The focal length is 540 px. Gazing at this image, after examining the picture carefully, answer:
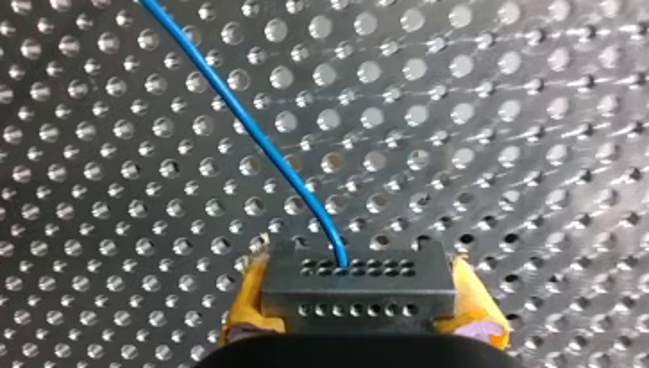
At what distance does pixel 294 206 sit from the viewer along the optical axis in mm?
261

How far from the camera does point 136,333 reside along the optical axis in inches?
11.49

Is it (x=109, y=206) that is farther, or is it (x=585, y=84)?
(x=109, y=206)

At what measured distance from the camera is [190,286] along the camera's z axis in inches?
11.06

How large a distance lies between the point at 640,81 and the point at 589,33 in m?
0.029

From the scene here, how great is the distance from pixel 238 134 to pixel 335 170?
0.048m

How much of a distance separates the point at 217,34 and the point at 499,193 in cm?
14.6

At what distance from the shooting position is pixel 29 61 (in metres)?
0.267

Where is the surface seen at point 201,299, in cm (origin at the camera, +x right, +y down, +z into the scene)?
(-6.4, 6.0, 28.0)

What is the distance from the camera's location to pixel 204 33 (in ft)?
0.812

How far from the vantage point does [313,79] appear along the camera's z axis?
9.58 inches

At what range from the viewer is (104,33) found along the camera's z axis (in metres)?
0.257

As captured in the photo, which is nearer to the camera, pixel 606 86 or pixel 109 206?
pixel 606 86

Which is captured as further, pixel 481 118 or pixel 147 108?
pixel 147 108

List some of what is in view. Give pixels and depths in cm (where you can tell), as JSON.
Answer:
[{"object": "blue cable", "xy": [236, 109]}, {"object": "perforated bench", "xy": [594, 154], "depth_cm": 22.8}, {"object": "black connector", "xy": [358, 276], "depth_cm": 12.8}]

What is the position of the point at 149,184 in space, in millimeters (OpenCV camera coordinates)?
(-86, 1, 270)

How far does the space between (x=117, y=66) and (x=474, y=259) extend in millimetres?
190

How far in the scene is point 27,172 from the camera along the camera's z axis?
0.283 meters
